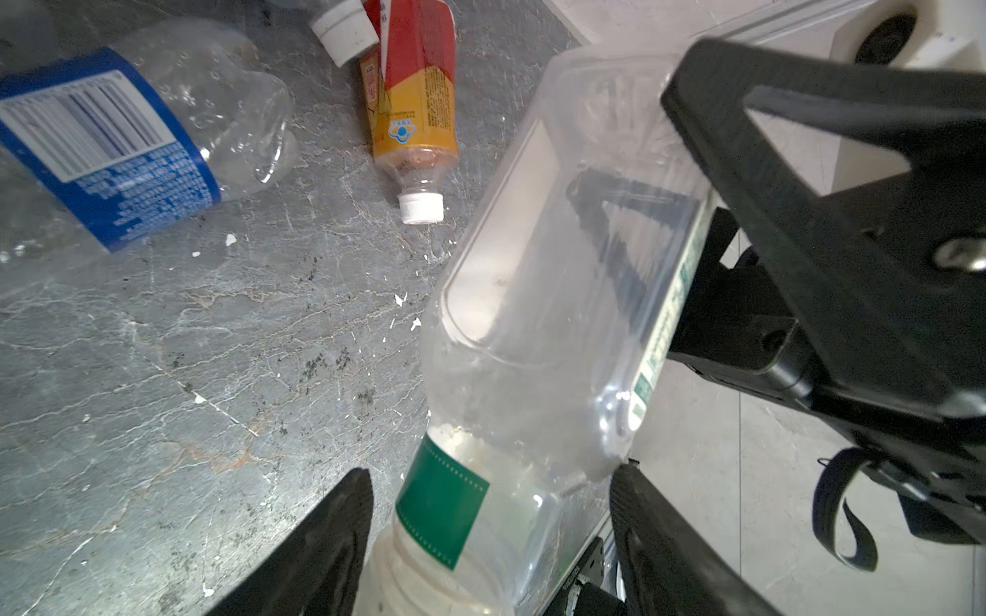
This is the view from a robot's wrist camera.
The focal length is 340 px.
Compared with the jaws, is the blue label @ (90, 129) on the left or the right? To grasp the blue label @ (90, 129), the jaws have to slide left.
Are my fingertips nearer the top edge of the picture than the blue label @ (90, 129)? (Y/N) N.
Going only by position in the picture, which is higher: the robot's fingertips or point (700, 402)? Point (700, 402) is higher in the picture.
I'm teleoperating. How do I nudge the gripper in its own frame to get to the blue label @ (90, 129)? Using the gripper's own axes, the move from the fingertips to the blue label @ (90, 129) is 12.8 cm left, 8.2 cm up and 6.1 cm forward.
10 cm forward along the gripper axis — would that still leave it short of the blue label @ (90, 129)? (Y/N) N.
